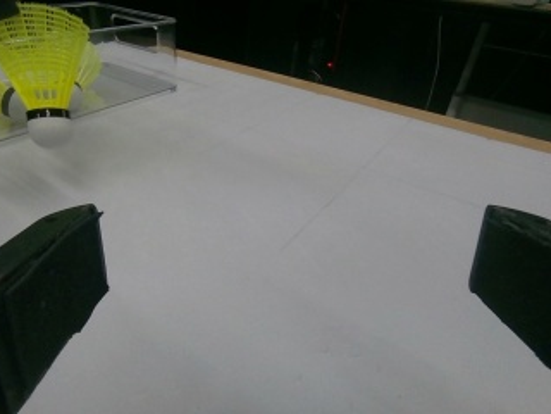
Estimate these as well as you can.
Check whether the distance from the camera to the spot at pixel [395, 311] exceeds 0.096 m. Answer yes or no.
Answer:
Yes.
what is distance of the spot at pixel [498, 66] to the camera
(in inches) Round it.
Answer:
Approx. 48 in.
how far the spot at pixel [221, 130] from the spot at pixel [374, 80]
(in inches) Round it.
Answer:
Approx. 51 in.
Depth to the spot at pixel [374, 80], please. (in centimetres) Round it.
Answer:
Approx. 150 cm.
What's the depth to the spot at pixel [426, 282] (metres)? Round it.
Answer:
Approx. 0.21 m.
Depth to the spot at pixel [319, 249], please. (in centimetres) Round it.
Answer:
Approx. 23 cm.
